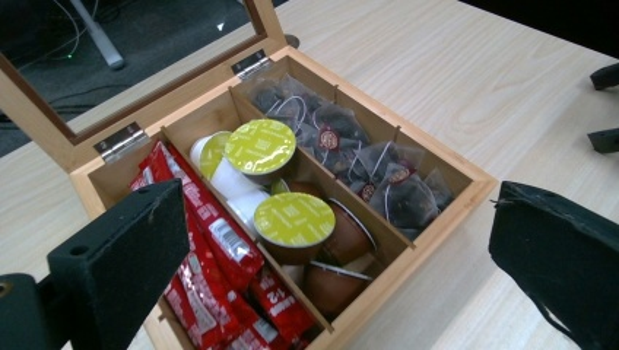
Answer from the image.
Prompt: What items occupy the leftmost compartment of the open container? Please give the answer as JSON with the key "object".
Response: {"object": "red packets"}

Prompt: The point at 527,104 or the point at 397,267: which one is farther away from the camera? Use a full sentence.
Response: Between the point at 527,104 and the point at 397,267, the more distant from the lens is the point at 527,104.

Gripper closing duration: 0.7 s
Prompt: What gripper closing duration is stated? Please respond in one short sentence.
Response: The stated gripper closing duration is 0.7 s.

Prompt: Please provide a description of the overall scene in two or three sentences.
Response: An open wooden box with a transparent lid rests on a light wood-grain table. Its compartments hold red packets, capsules with yellow-green tops, and tea bags. Two black gripper fingers are visible at the left and right of the image.

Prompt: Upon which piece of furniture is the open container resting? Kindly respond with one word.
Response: Table

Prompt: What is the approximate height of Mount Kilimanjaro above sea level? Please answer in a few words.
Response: Approximately 5,895 metres

